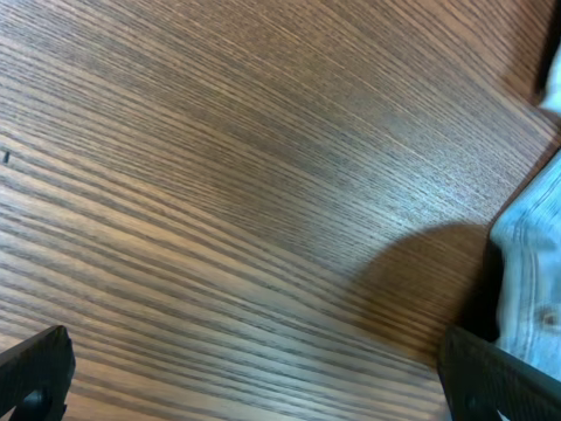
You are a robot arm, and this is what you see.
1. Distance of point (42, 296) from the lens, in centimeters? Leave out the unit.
16
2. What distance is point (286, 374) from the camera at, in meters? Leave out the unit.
0.22
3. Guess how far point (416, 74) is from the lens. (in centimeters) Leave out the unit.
18
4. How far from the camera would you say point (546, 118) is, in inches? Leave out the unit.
9
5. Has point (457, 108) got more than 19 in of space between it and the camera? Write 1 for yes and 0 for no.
0
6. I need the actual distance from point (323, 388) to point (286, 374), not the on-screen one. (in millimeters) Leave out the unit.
30
